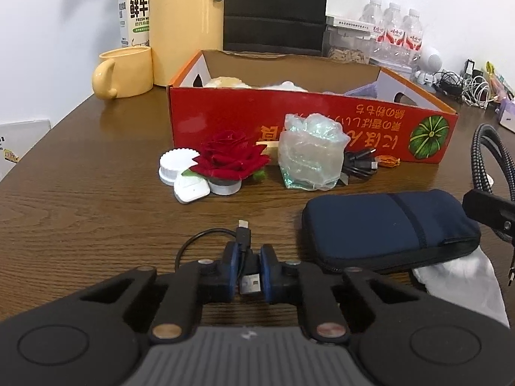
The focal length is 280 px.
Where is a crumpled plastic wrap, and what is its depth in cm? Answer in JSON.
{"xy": [309, 154], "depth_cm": 21.8}
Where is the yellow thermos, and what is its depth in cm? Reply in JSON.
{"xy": [187, 5], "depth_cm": 38.9}
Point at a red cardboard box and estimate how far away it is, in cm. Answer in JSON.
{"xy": [239, 111], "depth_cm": 25.5}
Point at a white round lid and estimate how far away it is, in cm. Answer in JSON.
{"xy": [173, 165], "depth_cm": 23.1}
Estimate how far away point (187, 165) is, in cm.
23.0
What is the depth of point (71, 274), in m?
0.152
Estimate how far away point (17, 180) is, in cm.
22.9
